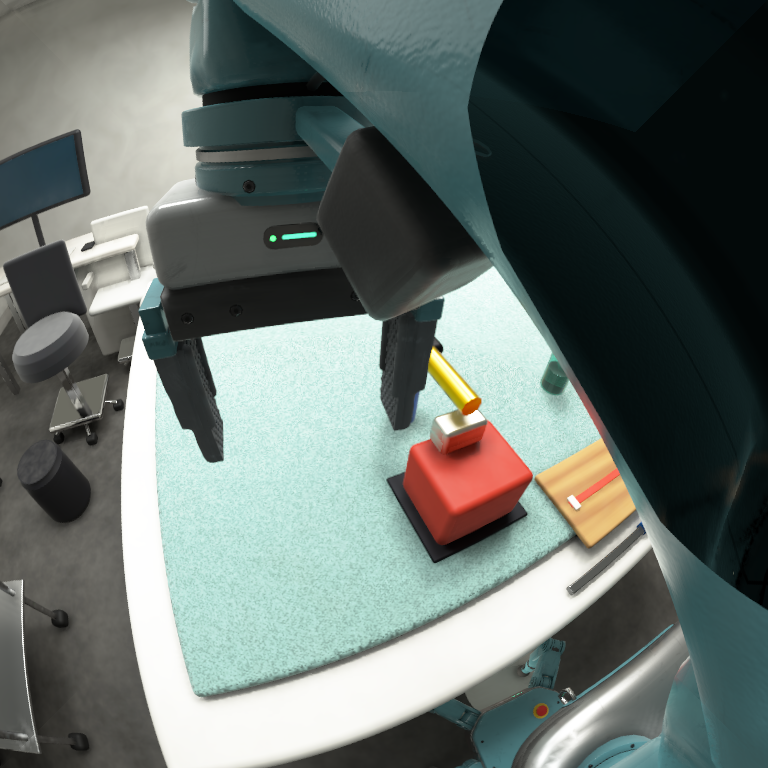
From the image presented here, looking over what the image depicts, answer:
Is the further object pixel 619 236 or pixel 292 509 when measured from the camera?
pixel 292 509

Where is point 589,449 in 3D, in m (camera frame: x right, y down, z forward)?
(0.443, 0.141, 0.711)

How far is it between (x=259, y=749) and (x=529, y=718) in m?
0.765

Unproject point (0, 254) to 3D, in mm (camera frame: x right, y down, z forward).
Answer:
(-3766, -1272, 2093)

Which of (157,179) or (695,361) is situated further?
(157,179)

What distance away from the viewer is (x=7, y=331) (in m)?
2.222

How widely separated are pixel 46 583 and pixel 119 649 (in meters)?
0.490

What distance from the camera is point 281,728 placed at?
34.5 centimetres

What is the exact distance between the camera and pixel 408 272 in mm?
45

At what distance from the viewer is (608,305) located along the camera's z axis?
0.029m

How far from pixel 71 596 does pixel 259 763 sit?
130.5 cm

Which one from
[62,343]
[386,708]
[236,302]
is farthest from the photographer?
[62,343]

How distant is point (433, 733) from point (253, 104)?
1395 millimetres

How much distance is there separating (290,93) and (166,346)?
10.1 cm

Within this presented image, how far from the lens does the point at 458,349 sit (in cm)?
96.7

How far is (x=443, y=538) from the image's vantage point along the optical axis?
539 mm

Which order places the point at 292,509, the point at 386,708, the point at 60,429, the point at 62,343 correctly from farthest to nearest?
the point at 60,429 → the point at 62,343 → the point at 292,509 → the point at 386,708

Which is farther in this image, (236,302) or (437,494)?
(437,494)

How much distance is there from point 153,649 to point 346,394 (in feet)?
2.083

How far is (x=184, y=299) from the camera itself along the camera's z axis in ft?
0.362

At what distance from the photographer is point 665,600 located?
1.088 meters

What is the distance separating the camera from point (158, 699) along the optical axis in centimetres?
33.7

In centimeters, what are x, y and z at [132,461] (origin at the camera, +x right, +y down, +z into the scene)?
(-53.3, 16.4, 65.4)
